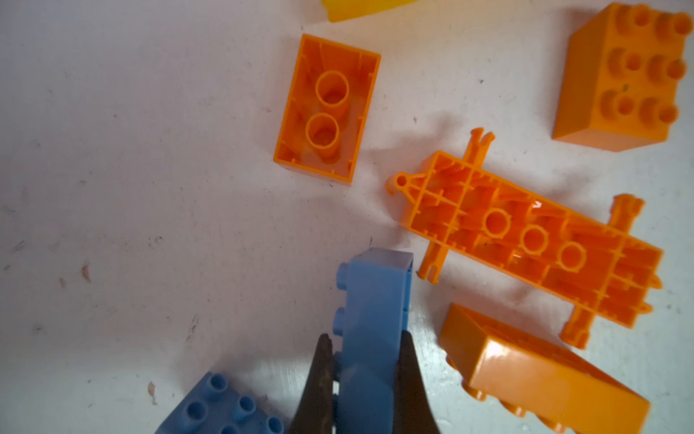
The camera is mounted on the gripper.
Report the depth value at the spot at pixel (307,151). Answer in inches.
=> 4.6
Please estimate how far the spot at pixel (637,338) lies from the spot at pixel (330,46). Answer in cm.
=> 19.0
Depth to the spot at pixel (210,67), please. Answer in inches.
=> 4.6
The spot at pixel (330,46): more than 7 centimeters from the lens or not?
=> yes
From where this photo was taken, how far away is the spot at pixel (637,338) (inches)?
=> 4.7
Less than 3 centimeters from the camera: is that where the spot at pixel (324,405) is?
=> no
